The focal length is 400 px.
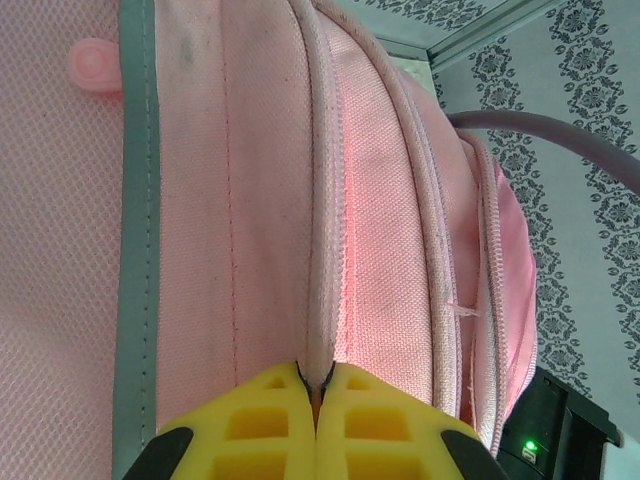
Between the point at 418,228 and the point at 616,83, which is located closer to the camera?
the point at 418,228

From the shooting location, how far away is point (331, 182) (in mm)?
93

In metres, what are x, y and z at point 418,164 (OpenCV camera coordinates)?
(0.033, -0.025, 0.122)

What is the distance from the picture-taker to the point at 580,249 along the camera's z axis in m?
0.640

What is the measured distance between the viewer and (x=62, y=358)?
116 mm

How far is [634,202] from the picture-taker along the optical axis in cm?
57.7

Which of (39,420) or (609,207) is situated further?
(609,207)

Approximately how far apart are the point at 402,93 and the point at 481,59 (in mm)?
700

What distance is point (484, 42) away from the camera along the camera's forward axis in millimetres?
685

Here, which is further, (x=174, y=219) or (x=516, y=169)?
(x=516, y=169)

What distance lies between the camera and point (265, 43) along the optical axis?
113mm

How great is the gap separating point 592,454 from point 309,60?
0.218 m

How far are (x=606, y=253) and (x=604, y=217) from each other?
0.057 meters

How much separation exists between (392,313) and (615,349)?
706mm

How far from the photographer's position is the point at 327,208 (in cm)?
9.1

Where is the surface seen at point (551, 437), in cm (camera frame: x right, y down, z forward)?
(11.3, 9.3, 18.5)

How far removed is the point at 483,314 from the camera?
5.35 inches

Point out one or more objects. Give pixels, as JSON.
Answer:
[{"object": "backpack", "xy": [261, 200]}]
